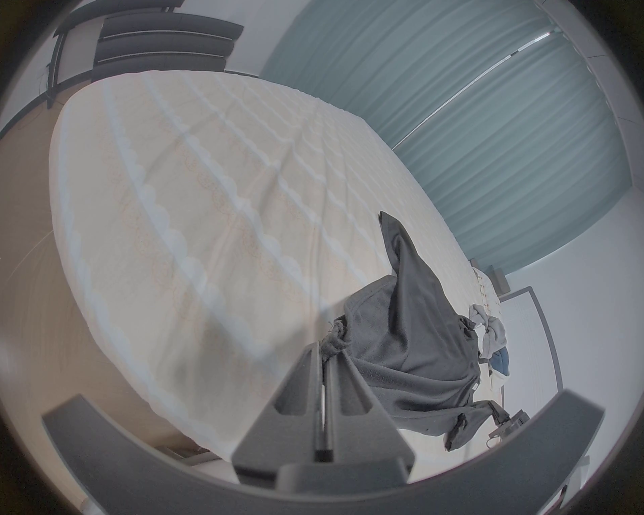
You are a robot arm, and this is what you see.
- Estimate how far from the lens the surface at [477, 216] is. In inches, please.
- ~47.1 in
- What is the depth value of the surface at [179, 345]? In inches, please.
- ~3.4 in
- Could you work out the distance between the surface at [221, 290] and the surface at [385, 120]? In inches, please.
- ~64.8 in
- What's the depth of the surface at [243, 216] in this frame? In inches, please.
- ~6.1 in
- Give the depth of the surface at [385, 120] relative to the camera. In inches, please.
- ~45.1 in
